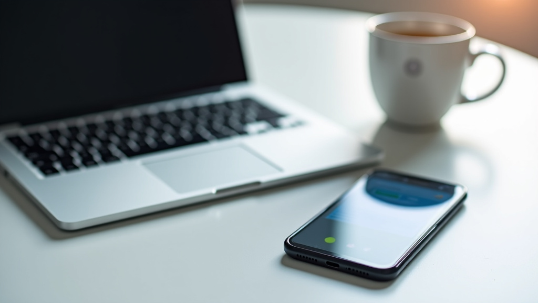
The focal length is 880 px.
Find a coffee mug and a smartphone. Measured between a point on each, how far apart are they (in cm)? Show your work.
Coffee mug: at (421, 65), depth ≈ 76.4 cm
Smartphone: at (378, 224), depth ≈ 62.2 cm
Offset in the image plane ≈ 13.7 cm
Depth offset = 76.4 - 62.2 = 14.2 cm
Total distance = √(offset in the image plane² + depth offset²) = √(13.7² + 14.2²) = 19.7 cm
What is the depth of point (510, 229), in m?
0.635
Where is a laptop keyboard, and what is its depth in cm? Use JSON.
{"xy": [143, 134], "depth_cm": 74.9}
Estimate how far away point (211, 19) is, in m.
0.857
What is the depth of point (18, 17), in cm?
76.5
